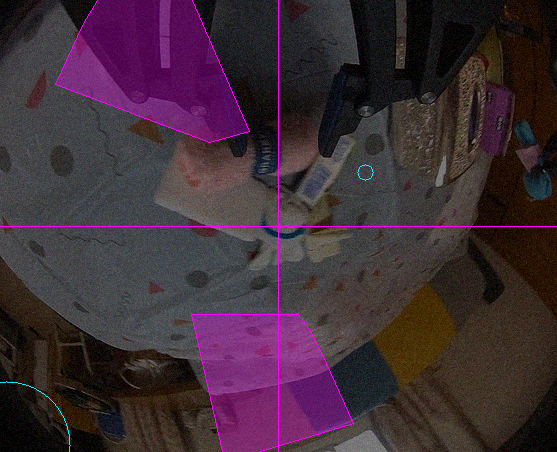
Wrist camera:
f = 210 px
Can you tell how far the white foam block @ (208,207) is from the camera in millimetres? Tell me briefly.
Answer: Roughly 166 millimetres from the viewpoint.
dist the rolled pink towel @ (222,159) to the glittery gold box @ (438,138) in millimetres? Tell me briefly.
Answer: It's about 214 millimetres.
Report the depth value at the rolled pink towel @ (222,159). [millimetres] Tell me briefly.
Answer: It's roughly 134 millimetres from the lens.
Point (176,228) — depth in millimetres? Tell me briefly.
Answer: Approximately 206 millimetres.
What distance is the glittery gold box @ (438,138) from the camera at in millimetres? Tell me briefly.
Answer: Its depth is about 175 millimetres.
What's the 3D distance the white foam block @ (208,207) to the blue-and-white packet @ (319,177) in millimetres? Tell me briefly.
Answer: The distance is about 97 millimetres.
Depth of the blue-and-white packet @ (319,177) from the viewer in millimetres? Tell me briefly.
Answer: Estimated at 182 millimetres.
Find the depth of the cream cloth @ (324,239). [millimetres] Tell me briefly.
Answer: Depth: 210 millimetres.
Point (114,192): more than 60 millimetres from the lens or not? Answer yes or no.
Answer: Yes
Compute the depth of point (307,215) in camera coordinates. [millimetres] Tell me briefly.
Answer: Roughly 204 millimetres.
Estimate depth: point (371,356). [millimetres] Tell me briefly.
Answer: It's about 646 millimetres away.
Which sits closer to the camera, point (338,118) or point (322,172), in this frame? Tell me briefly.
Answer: Point (338,118) is nearer the lens.
